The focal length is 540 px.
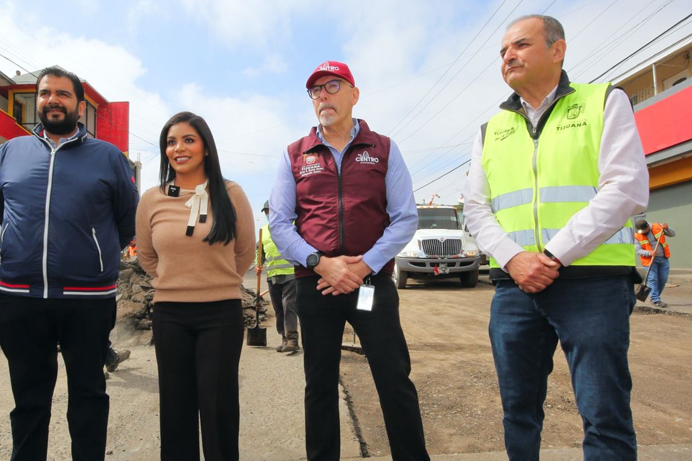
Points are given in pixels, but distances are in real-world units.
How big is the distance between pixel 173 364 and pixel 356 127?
4.74ft

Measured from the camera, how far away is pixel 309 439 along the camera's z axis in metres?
2.49

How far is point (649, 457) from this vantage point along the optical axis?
3197 mm

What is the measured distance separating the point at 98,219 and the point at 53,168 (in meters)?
0.32

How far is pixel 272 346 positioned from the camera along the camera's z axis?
7.03 m

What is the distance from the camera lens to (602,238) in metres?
2.08

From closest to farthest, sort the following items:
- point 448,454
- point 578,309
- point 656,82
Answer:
point 578,309
point 448,454
point 656,82

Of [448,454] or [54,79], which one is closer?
[54,79]

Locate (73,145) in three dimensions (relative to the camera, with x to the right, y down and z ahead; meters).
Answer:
(-1.39, -0.43, 2.63)

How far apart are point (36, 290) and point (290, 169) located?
135cm

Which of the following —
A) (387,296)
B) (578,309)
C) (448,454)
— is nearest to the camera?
(578,309)

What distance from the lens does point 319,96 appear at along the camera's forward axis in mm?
2702

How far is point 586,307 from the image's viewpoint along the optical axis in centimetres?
212

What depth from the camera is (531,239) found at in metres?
2.27

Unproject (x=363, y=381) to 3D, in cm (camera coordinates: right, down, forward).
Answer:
(15, 139, 492)

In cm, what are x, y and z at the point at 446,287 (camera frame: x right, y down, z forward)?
(268, 157, 1500)

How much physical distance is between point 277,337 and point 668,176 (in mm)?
17470

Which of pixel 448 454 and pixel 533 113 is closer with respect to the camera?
pixel 533 113

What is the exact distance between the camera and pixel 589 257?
7.00ft

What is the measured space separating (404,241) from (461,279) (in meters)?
12.7

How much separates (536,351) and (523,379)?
0.42 ft

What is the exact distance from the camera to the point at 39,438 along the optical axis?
244 cm

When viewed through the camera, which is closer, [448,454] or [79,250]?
[79,250]
